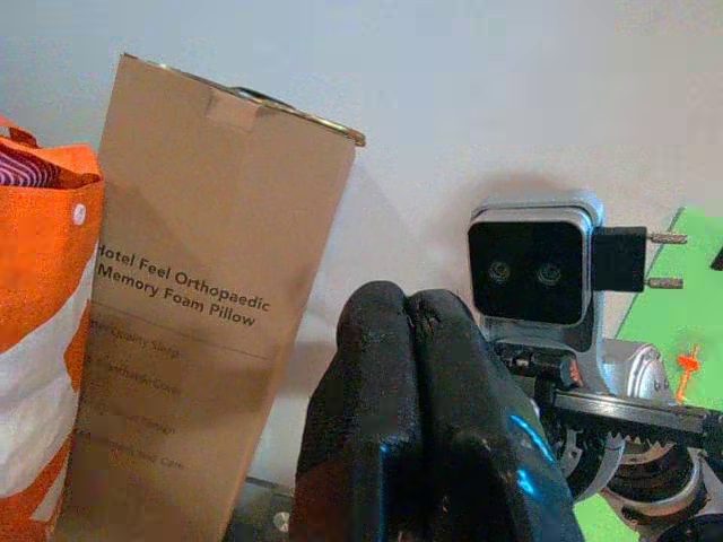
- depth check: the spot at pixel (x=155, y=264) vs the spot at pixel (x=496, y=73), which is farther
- The spot at pixel (x=496, y=73)
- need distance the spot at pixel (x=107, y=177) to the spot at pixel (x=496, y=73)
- 40.3cm
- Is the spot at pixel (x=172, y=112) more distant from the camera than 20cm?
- Yep
